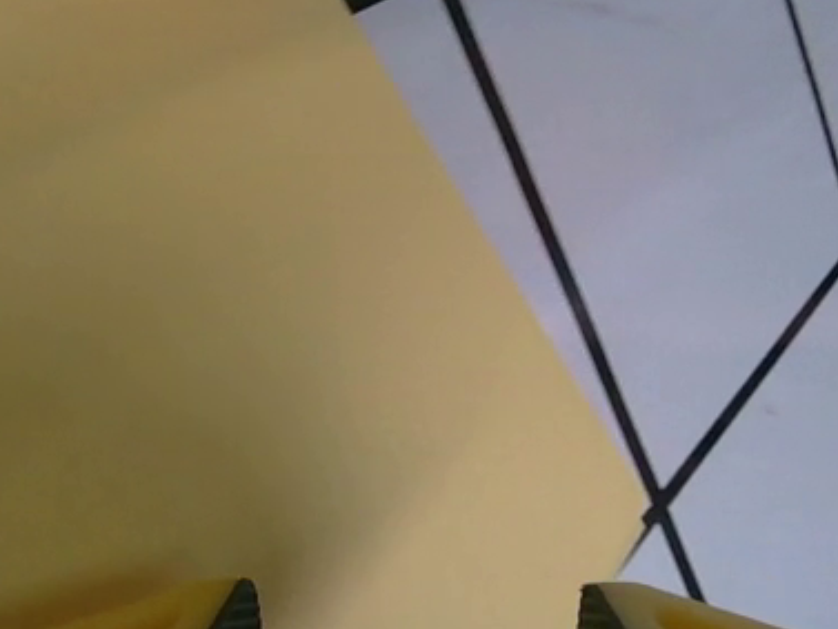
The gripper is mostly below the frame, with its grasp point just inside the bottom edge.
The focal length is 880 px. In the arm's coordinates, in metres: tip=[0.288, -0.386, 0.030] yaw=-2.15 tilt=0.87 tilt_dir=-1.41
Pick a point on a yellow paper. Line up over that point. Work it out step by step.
Yellow paper: pixel (107, 296)
Spot straight below the gripper: (308, 585)
Gap right in the image: about -0.027 m
Gap up in the image: about 0.035 m
Image right, in the arm's axes = (cos(yaw), sin(yaw)) = (cos(-2.15), sin(-2.15)) = (-0.547, -0.837)
Image up, in the arm's axes = (-sin(yaw), cos(yaw)) = (0.837, -0.547)
Move = gap right * image right + gap up * image up = -0.027 * (-0.547, -0.837) + 0.035 * (0.837, -0.547) = (0.044, 0.003) m
New position = tip + move = (0.288, -0.386) + (0.044, 0.003) = (0.332, -0.383) m
Distance to move = sqrt(0.044^2 + 0.003^2) = 0.044 m
Lined up to begin with (within 0.02 m)? 0.044 >= 0.02, so no
